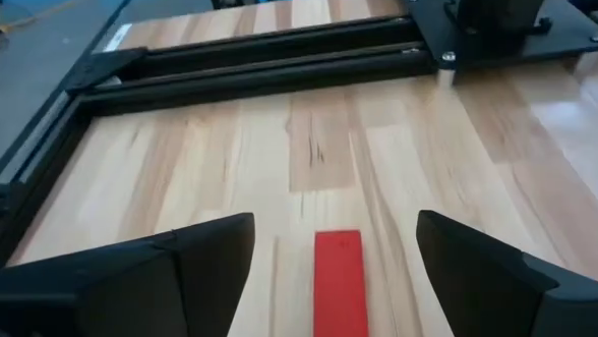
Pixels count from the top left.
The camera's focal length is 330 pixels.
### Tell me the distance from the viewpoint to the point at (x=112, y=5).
268.7 cm

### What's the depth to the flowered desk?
can't see any flowered desk

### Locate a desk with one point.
(x=210, y=166)

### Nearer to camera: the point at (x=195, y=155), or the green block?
green block not found

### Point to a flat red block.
(x=339, y=287)

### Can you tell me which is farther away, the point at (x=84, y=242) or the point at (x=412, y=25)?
the point at (x=412, y=25)

